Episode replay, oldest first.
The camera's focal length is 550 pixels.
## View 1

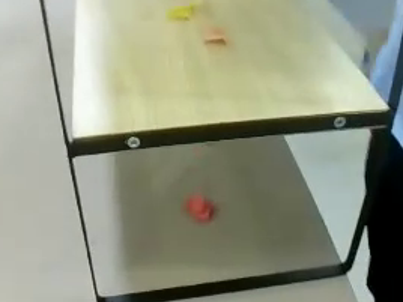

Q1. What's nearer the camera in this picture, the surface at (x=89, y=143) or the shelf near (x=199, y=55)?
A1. The surface at (x=89, y=143).

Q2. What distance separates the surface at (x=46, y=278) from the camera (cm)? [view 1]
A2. 43.5 cm.

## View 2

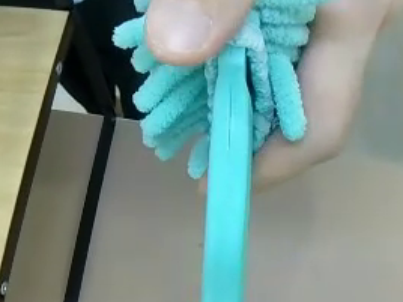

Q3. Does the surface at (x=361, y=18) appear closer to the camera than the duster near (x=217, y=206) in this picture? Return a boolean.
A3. False

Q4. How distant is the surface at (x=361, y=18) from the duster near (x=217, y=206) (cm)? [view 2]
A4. 7.0 cm.

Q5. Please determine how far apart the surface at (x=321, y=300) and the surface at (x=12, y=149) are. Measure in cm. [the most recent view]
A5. 25.0 cm.

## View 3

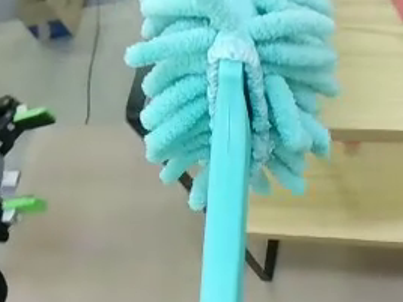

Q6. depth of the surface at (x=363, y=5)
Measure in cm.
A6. 30.6 cm.

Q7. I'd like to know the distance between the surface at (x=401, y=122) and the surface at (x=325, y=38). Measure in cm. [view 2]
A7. 118.7 cm.

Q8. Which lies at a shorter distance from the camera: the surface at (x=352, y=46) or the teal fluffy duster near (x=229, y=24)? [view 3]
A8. The teal fluffy duster near (x=229, y=24).

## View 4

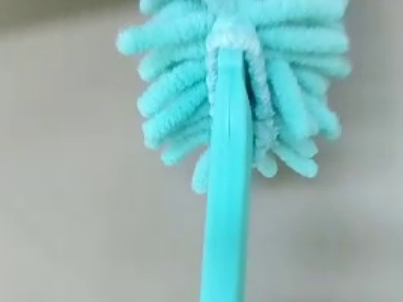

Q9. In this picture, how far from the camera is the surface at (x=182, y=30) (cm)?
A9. 15.5 cm.

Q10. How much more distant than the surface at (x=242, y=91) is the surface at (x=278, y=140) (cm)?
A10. 2.3 cm.

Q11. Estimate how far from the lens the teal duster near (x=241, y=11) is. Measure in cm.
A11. 15.3 cm.

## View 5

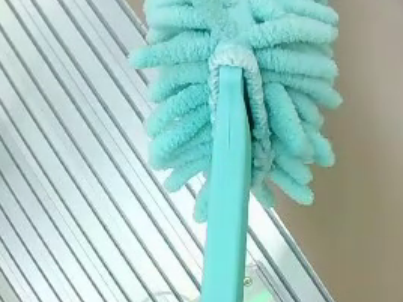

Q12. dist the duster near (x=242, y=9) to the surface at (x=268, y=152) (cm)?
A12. 4.3 cm.

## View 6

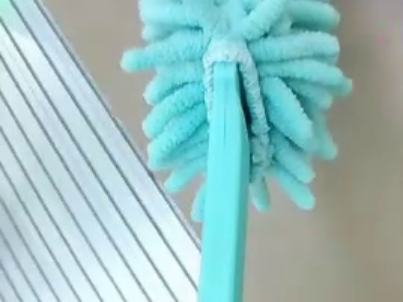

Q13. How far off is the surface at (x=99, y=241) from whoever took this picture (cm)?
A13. 62.2 cm.

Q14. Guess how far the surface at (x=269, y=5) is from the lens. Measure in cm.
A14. 15.4 cm.

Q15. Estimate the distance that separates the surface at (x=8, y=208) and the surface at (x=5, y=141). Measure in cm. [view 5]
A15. 8.6 cm.

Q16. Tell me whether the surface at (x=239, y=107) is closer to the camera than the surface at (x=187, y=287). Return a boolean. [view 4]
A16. True

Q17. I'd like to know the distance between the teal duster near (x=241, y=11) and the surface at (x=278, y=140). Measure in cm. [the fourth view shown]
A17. 4.0 cm.

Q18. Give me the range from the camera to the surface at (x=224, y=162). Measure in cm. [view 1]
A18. 52.6 cm.

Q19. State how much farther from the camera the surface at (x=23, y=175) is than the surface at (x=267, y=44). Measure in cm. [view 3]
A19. 70.7 cm.

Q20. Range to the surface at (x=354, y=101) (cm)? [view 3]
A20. 28.2 cm.

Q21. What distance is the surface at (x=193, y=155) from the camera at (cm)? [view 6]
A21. 16.7 cm.

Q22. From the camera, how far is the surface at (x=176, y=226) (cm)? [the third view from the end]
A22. 27.6 cm.

